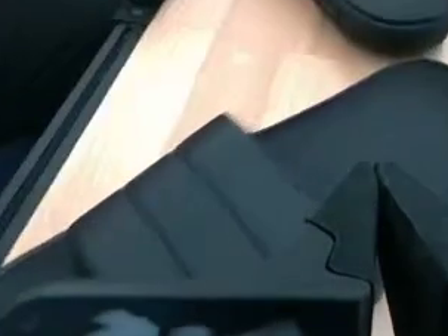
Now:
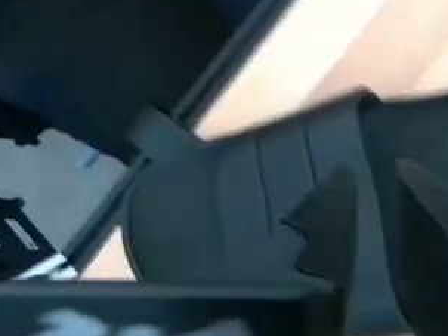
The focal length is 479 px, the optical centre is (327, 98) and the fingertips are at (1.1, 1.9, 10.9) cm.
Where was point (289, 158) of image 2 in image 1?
[179, 191]
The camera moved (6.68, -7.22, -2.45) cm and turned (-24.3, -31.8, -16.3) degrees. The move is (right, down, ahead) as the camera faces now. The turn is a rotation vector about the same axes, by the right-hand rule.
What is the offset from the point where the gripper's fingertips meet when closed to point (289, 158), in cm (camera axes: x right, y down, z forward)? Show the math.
Same point in image 1: (179, 191)
Lens distortion: small
Without the rotation = (179, 191) rotated by (24.3, 31.8, 16.3) degrees = (462, -24)
Shift in y = -24 - 158 = -182 px
Pixels from centre = -24 - 98 = -122 px
Depth = (focal length * move down - pixels from centre * move ahead) / shift = (479 * (-7.22) - (-122) * (-2.45)) / (-182) = (-3458.38 - 298.9) / (-182) = -3757.28 / (-182) = 20.6 cm
Right of the camera = (x - centre x) * depth / focal length = (289 - 327) * 20.6 / 479 = -1.6 cm
Down from the camera = (y - centre y) * depth / focal length = (158 - 98) * 20.6 / 479 = 2.6 cm
From the fingertips = (right, down, depth) - fingertips = (-1.6, 2.6, 20.6) - (1.1, 1.9, 10.9) = (-2.7, 0.7, 9.7) cm
Is that point where the fingertips would close? no
